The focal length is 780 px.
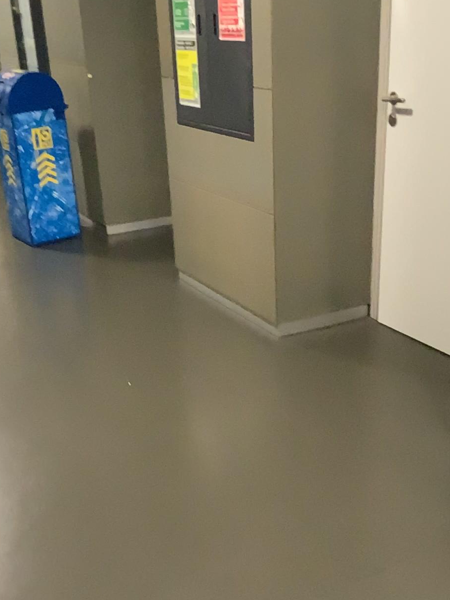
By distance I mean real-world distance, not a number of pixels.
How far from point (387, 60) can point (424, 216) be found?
2.18 feet

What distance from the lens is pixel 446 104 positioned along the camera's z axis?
10.00 ft

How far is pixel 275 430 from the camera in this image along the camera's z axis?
2.80 meters

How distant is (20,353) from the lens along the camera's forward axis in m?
3.56

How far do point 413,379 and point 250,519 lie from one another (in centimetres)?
110

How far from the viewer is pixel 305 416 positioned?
2.89 meters

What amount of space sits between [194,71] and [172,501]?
6.86ft

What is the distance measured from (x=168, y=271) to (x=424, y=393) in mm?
1968

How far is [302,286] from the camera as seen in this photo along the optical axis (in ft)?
11.6

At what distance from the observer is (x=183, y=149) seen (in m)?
3.97

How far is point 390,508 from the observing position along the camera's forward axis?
235cm

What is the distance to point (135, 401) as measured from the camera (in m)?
3.06

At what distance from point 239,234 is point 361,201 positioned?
1.87ft

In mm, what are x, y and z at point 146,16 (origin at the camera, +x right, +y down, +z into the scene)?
(-502, -1805, 5075)

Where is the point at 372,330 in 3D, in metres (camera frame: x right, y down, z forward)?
(0.67, 0.14, 3.60)

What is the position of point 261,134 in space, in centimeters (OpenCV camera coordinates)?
(15, -68, 330)

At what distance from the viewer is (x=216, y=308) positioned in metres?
3.94
